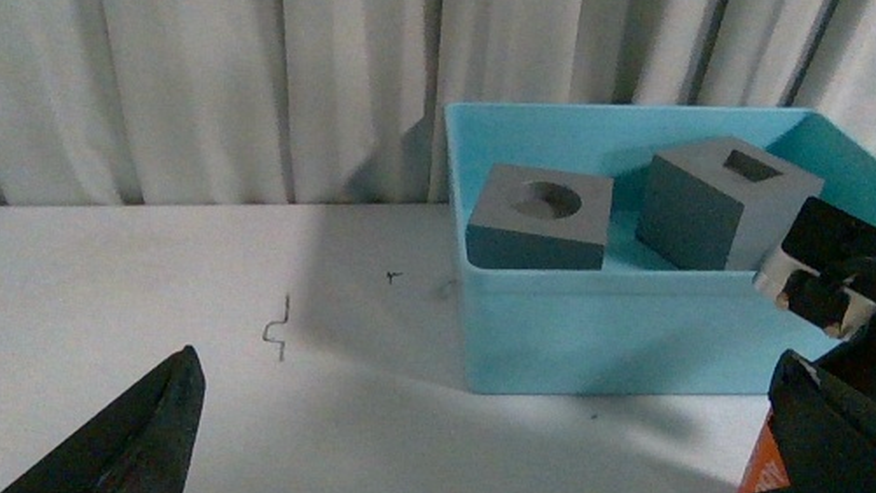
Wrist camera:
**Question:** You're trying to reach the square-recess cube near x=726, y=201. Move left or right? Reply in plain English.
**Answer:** Right, I think.

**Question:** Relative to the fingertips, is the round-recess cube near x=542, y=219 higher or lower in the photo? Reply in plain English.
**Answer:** In the photo, the round-recess cube near x=542, y=219 appears higher than the fingertips.

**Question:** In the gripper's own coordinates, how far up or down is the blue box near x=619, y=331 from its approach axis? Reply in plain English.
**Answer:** Move 193 millimetres down.

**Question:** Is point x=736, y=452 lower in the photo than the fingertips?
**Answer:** Yes.

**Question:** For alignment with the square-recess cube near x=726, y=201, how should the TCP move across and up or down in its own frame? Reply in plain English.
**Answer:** Move 216 millimetres right and 171 millimetres down.

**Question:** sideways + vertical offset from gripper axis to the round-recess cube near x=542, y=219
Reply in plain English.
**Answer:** Go 79 millimetres right and 163 millimetres down.

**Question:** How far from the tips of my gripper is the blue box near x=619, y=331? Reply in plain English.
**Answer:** Close to 326 millimetres.

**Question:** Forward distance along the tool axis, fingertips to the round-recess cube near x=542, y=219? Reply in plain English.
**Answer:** Looks like 314 millimetres.

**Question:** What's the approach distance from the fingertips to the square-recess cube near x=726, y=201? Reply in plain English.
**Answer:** I'd say 351 millimetres.

